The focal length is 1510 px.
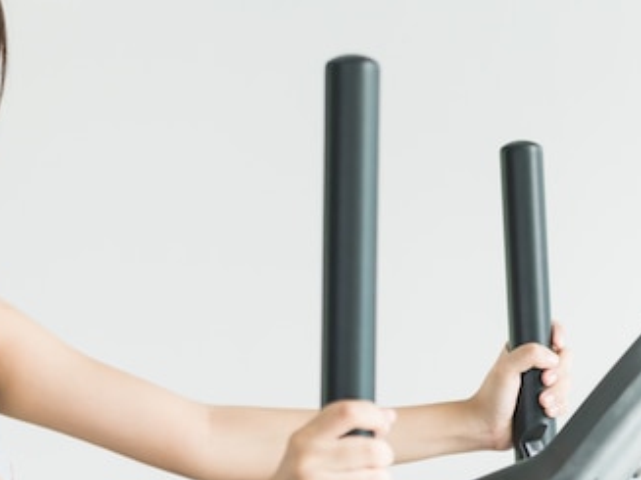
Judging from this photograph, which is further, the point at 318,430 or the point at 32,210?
the point at 32,210

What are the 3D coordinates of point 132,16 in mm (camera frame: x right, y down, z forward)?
(-534, -634, 4276)

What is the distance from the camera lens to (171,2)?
4.27 m

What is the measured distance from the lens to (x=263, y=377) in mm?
4198

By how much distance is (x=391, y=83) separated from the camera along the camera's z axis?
13.7 ft

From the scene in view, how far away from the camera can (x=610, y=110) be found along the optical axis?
410cm

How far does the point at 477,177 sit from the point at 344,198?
3.21 m

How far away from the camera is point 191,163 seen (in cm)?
423

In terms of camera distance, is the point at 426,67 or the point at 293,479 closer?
the point at 293,479

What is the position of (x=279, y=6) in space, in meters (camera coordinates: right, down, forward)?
(-0.12, -0.65, 4.25)

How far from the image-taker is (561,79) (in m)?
4.12

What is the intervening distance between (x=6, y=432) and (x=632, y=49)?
2042 millimetres

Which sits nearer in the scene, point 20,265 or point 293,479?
point 293,479

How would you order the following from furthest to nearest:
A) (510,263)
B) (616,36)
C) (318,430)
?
(616,36)
(510,263)
(318,430)

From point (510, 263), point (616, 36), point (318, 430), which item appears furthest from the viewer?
point (616, 36)

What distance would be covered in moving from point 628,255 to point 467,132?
54cm

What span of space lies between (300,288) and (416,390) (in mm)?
424

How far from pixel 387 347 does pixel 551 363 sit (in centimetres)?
270

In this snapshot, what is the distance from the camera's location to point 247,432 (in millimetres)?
1866

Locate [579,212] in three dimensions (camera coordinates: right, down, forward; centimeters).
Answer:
(69, -7, 410)

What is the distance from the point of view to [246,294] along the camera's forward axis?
13.8ft

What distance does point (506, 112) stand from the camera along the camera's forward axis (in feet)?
13.5

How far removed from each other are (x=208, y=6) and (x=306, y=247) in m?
0.73
